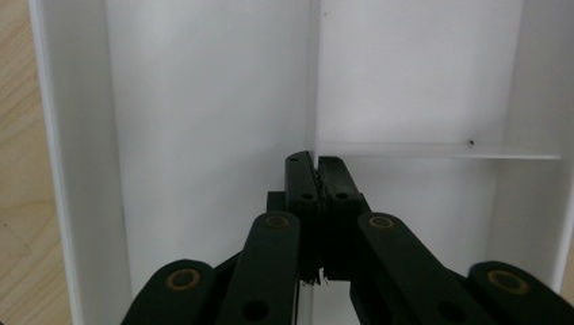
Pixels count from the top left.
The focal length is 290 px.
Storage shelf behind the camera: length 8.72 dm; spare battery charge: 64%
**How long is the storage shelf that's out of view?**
The storage shelf is 8.72 dm long.

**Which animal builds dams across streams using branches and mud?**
The beaver

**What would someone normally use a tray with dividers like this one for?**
It is normally used to keep small items sorted and organised.

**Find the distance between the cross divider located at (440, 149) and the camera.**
Somewhere near 110 millimetres.

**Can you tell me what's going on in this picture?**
A black robotic gripper with its fingers together is held over an empty white tray split into compartments, which sits on a light wood-look surface.

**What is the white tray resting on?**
A light wood-look surface

